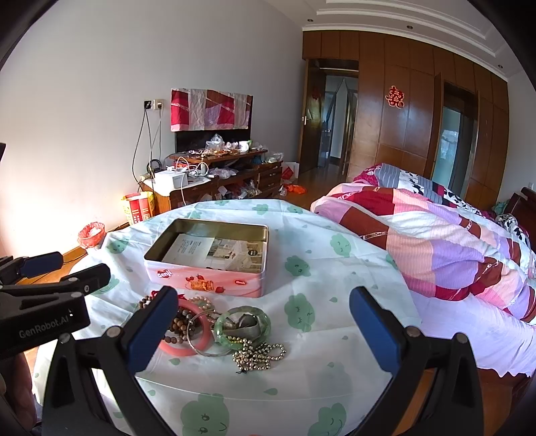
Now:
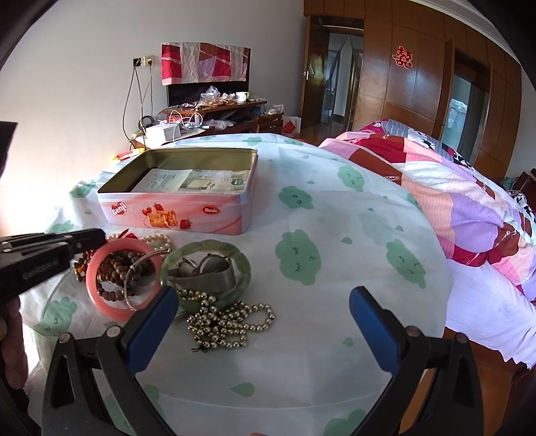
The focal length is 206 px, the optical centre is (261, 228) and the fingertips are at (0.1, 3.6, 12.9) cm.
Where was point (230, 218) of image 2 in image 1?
[254, 287]
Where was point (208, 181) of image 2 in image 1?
[229, 251]
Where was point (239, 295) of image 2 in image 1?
[264, 339]
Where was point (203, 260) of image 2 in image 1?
[240, 318]
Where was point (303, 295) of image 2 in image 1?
[303, 338]
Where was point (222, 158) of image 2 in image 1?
[240, 231]
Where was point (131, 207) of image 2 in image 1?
[176, 274]
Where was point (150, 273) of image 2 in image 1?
[199, 325]
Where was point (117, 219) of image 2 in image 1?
[161, 280]
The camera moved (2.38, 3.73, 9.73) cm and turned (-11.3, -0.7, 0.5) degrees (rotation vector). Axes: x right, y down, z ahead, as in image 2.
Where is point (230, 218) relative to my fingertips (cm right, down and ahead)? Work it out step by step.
Same point in image 1: (254, 287)
Lens distortion: small
Without the rotation = (254, 287) rotated by (11.3, 0.7, -0.5) degrees = (257, 245)
Parallax in x = 257 - 230 = 27 px
Pixels from centre = 257 - 261 = -4 px
Depth = (focal length × move right - pixels from centre × move ahead) / parallax = (206 × 2.38 - (-4) × 9.73) / 27 = (490.28 - (-38.92)) / 27 = 529.2 / 27 = 19.6 cm
Right of the camera = (x - centre x) × depth / focal length = (230 - 261) × 19.6 / 206 = -2.9 cm
Down from the camera = (y - centre y) × depth / focal length = (218 - 228) × 19.6 / 206 = -1.0 cm
From the fingertips = (right, down, depth) - fingertips = (-2.9, -1.0, 19.6) - (0.1, 3.6, 12.9) = (-3.0, -4.6, 6.7) cm
Between the fingers? no
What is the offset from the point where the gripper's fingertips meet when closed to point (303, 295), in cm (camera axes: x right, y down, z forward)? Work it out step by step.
Same point in image 1: (303, 338)
Lens distortion: too large to triangulate
Depth ≈ 15.8 cm
Right of the camera ≈ 3.4 cm
Down from the camera ≈ 5.5 cm
From the fingertips = (right, down, depth) - fingertips = (3.4, 5.5, 15.8) - (0.1, 3.6, 12.9) = (3.3, 1.9, 2.9) cm
Between the fingers? no
